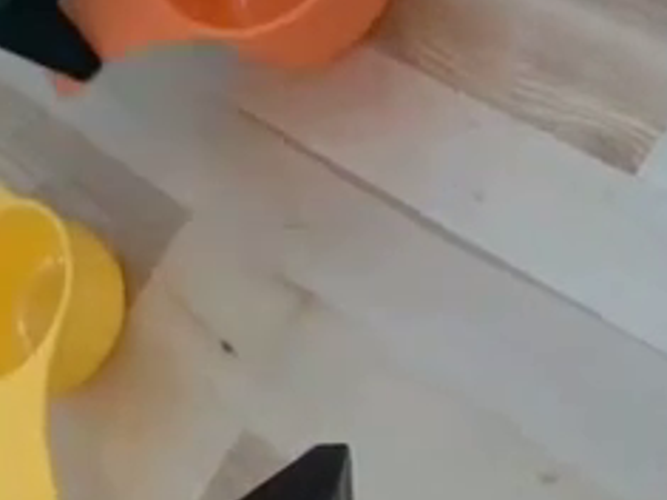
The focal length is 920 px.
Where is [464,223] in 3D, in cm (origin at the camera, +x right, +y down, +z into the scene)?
(4.4, -0.9, 30.7)

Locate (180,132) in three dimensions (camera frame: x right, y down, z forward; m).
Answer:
(-0.060, -0.046, 0.384)

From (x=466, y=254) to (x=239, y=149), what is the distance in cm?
10.9

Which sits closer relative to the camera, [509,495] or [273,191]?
[509,495]

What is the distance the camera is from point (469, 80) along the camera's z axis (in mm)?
324

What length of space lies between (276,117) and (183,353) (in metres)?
0.096

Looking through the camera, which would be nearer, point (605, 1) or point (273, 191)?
point (605, 1)

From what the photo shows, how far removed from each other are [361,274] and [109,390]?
112mm

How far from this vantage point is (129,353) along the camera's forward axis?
0.359 m

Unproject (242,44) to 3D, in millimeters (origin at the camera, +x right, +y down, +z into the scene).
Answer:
(-30, -70, 329)

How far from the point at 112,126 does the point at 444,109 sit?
15.3 centimetres

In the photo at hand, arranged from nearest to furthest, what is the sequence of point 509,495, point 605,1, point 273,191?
point 509,495
point 605,1
point 273,191

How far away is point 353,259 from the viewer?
0.323 m

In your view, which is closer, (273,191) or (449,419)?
(449,419)

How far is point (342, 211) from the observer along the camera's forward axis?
0.332 meters

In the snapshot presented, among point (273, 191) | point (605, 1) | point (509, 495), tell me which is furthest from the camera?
point (273, 191)

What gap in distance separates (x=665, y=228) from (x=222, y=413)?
0.538 feet

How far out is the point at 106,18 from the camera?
341 millimetres

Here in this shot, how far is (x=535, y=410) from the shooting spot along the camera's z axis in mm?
273

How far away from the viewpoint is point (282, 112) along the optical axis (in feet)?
1.185

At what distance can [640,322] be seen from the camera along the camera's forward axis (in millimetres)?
266

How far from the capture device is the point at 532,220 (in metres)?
0.294

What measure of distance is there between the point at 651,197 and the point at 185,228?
0.178 meters
